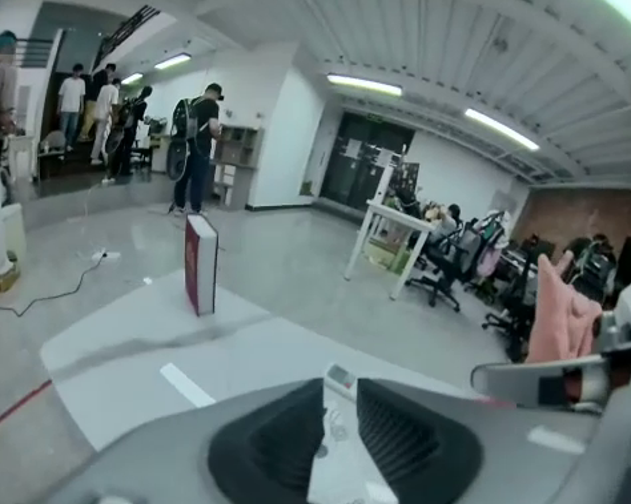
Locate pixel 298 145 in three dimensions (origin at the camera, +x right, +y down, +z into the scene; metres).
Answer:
(-0.333, -2.019, 3.669)

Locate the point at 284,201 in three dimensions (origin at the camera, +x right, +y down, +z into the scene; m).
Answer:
(-0.622, -1.010, 4.001)

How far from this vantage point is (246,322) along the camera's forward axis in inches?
19.44

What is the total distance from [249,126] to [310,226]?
182.7cm

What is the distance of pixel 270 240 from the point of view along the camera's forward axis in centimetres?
233.9

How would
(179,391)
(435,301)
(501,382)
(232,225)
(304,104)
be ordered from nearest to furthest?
(501,382)
(179,391)
(435,301)
(232,225)
(304,104)

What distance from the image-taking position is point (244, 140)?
9.506ft

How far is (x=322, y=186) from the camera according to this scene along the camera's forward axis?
16.715 feet

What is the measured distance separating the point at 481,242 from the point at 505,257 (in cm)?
172.7

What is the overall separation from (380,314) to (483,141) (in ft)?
14.293

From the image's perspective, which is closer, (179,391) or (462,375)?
(179,391)

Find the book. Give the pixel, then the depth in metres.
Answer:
(203, 266), 0.430 metres

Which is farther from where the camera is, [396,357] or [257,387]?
[396,357]

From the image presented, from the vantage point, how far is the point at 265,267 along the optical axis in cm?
172.6

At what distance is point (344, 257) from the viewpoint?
243.1cm

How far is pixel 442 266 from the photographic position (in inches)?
73.72

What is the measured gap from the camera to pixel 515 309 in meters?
1.485

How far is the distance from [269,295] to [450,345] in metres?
1.488
